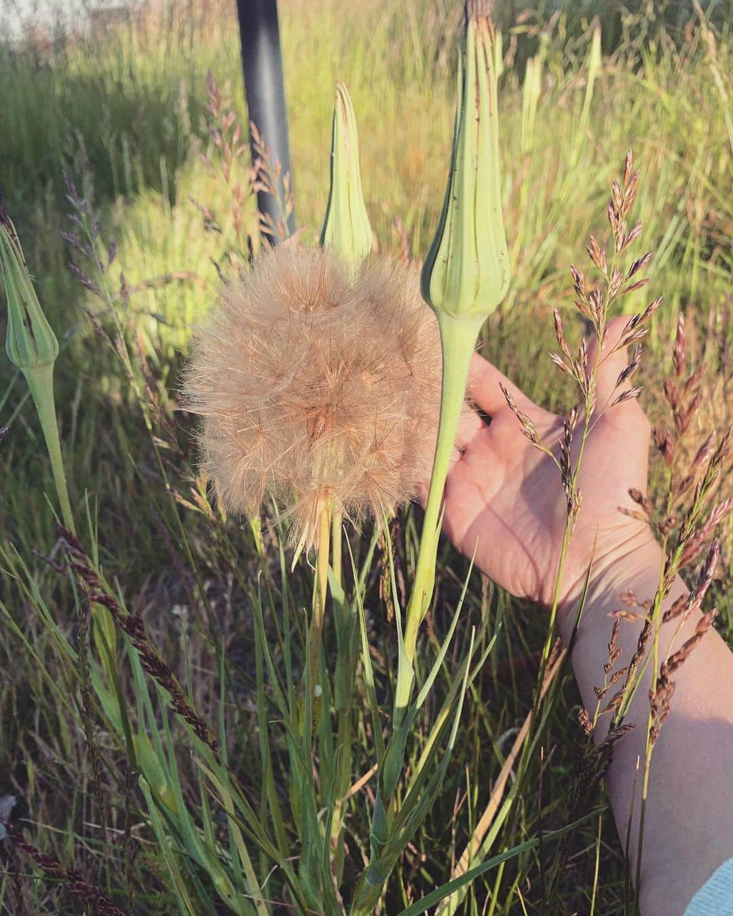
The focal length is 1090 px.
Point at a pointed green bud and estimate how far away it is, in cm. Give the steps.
Pixel: (346, 188)
Edges: (341, 83), (352, 266)
Apparent span = √((352 − 341)² + (266 − 83)²) = 183 px
Physical span ≈ 6.1 cm
Depth = focal length × physical span ÷ apparent span = 1090 × 6.1 ÷ 183 = 36.3 cm
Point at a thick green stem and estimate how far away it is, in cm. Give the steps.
Pixel: (431, 525)
Edges: (398, 727), (463, 319)
Apparent span = √((463 − 398)² + (727 − 319)²) = 413 px
Physical span ≈ 11.0 cm
Depth = focal length × physical span ÷ apparent span = 1090 × 11.0 ÷ 413 = 29.0 cm
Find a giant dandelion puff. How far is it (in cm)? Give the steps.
Pixel: (316, 387)
Edges: (300, 547), (332, 256)
Apparent span = √((332 − 300)² + (547 − 256)²) = 293 px
Physical span ≈ 9.8 cm
Depth = focal length × physical span ÷ apparent span = 1090 × 9.8 ÷ 293 = 36.5 cm
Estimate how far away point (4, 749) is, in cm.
52.5
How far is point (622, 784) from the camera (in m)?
0.40
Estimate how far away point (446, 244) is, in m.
0.28
